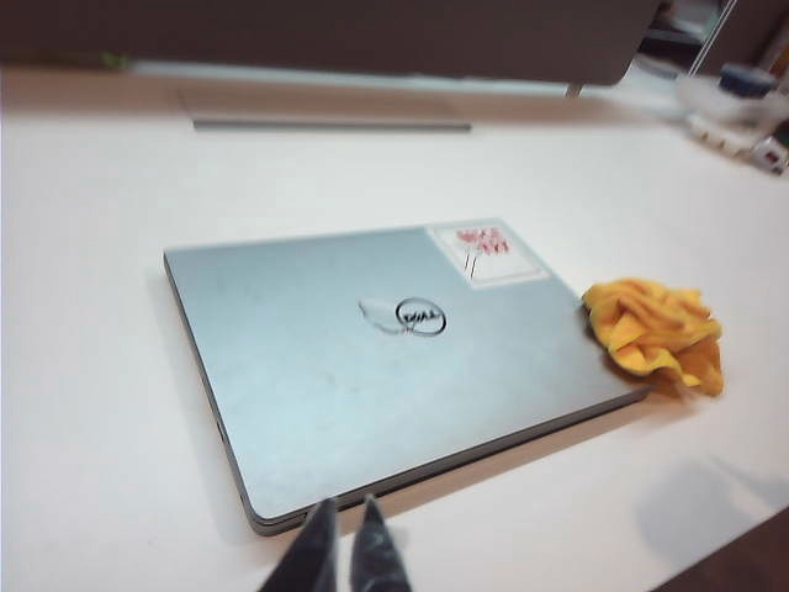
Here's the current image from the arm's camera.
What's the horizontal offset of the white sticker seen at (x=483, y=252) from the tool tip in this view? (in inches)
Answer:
About 3 inches to the right.
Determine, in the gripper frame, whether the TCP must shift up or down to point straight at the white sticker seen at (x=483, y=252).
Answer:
For pointing at the white sticker seen at (x=483, y=252), the required vertical shift in gripper coordinates is down.
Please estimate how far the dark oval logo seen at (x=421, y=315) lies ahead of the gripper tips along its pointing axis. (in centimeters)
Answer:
About 30 centimeters along the axis.
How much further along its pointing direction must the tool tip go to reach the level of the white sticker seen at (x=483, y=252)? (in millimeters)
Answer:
It's 407 millimeters.
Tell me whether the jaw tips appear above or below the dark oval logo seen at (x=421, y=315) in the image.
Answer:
In the image, the jaw tips are below the dark oval logo seen at (x=421, y=315).
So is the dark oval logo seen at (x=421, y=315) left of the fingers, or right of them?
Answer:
Right, I think.
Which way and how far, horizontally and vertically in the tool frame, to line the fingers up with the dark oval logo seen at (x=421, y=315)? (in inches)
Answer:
It's 1 inch to the right and 5 inches down in the gripper's frame.
